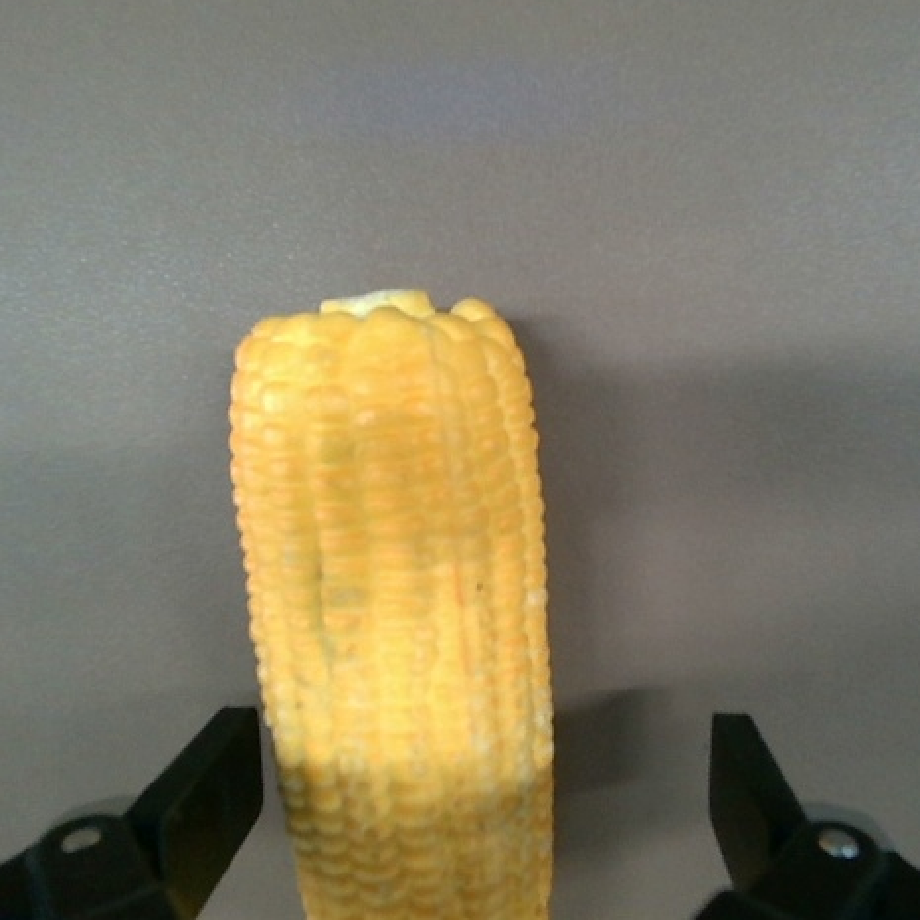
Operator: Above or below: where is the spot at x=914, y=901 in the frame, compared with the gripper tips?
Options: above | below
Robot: below
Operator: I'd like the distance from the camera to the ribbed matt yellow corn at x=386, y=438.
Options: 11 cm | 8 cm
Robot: 11 cm
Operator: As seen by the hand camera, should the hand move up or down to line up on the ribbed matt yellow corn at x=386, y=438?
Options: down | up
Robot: up
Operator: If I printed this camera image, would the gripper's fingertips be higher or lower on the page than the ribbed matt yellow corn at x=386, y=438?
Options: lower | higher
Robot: lower
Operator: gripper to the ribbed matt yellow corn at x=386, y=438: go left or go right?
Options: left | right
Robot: left
